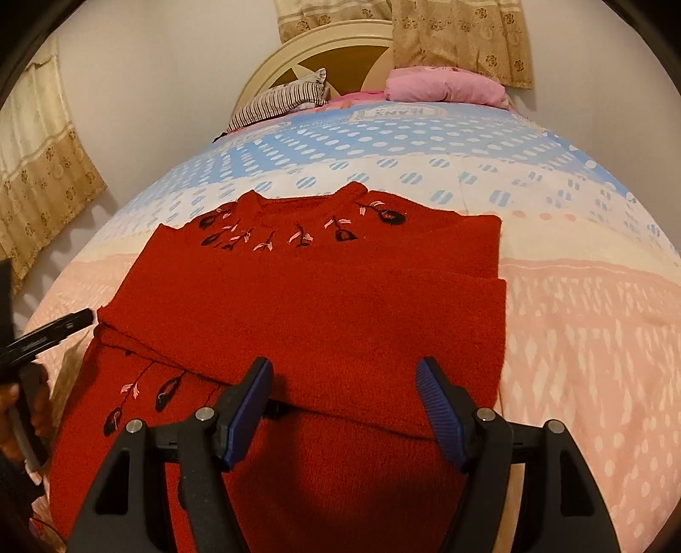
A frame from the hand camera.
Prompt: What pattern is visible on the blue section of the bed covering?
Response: The blue section of the bed covering bears a pattern of rounded spots.

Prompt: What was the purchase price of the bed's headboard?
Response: The photo cannot show that.

Prompt: How far off is the pink pillow @ (x=447, y=87) from whoever took this picture, in inches? Digits only.
Response: 29.7

Prompt: I'd like the distance from the camera to the striped pillow @ (x=281, y=100). In inches, please. Digits only.
Response: 44.8

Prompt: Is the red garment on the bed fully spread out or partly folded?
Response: The red garment is partly folded over itself.

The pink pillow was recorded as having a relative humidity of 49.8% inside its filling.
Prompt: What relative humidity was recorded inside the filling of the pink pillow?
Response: 49.8%

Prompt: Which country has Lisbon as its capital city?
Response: Lisbon is the capital city of Portugal.

